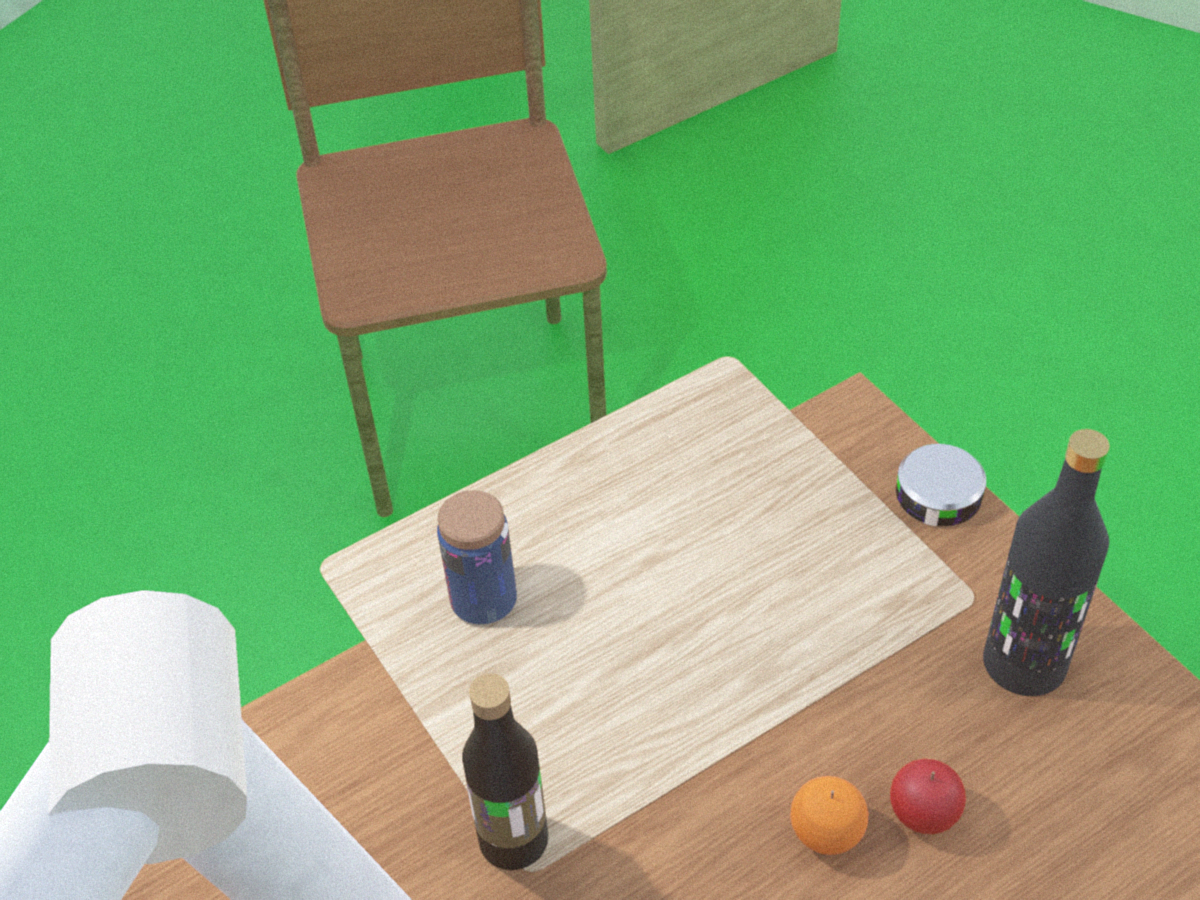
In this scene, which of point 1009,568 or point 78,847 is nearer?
point 78,847

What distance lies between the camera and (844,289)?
9.930ft

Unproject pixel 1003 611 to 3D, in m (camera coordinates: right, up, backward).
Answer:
(0.349, -0.140, -1.371)

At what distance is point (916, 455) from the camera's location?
1.57m

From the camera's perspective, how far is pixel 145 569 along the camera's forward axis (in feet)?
8.68

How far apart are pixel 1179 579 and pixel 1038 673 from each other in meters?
1.28

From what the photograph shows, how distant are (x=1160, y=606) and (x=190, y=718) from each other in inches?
82.65

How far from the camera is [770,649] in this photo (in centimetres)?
146.6

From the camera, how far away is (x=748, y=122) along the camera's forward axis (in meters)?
3.38

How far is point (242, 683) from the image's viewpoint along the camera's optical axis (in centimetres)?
249.0

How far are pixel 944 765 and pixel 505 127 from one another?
1612 mm

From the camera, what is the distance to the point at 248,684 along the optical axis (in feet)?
8.16

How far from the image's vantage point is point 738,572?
5.004 feet

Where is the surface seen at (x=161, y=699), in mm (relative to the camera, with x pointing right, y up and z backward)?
(-200, -114, -724)

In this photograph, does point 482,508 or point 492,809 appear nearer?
point 492,809

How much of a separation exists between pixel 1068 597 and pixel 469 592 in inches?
20.72

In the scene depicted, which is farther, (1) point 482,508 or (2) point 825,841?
(1) point 482,508
